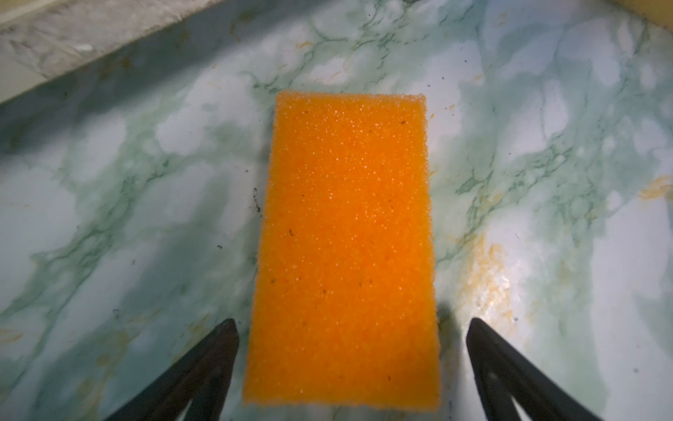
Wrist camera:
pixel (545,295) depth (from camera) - 0.106 m
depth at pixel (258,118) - 0.128 m
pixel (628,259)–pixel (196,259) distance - 0.202 m
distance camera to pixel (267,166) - 0.121 m
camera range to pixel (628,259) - 0.110 m
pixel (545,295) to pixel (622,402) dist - 0.045 m
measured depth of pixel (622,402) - 0.096 m
